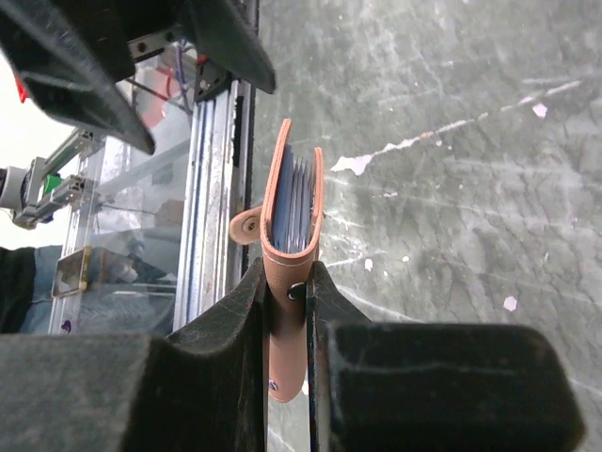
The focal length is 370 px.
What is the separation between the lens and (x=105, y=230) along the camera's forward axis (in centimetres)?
63.5

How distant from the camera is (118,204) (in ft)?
2.031

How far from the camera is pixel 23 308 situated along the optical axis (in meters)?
0.897

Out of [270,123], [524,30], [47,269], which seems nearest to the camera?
[524,30]

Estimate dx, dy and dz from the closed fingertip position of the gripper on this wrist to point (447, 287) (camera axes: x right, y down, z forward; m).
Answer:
(0.088, 0.023, 0.077)

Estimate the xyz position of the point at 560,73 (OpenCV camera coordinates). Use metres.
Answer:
(0.144, -0.085, 0.209)

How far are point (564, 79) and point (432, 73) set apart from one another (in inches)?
3.33

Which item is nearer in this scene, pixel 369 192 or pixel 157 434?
pixel 157 434

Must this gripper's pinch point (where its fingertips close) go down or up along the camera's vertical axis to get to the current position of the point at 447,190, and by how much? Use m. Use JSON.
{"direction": "up", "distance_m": 0.038}

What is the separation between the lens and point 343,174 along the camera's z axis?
300 mm

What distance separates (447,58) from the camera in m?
0.259

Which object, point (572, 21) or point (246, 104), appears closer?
point (572, 21)

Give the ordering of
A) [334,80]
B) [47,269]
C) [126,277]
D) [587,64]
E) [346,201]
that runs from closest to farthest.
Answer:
[587,64], [346,201], [334,80], [126,277], [47,269]

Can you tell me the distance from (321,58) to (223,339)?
1.078ft

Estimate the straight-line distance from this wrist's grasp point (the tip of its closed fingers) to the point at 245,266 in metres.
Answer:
0.221

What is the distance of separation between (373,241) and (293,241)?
0.162 metres

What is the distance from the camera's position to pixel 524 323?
0.195 meters

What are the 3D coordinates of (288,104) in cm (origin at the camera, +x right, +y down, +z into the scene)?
(-2.0, -11.7, 36.6)

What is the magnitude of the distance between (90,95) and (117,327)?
44.8 centimetres

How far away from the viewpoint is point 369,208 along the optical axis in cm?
27.7

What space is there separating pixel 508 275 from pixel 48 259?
3.448 ft

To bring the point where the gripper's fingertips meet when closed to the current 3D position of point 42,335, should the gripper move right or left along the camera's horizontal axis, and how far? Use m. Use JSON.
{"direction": "left", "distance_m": 0.021}

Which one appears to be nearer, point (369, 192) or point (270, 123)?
point (369, 192)

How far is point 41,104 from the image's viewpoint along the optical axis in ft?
0.606

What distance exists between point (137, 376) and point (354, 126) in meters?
0.292

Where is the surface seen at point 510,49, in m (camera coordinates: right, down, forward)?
(0.127, -0.109, 0.231)

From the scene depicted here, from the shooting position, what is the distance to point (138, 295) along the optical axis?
1.666 ft
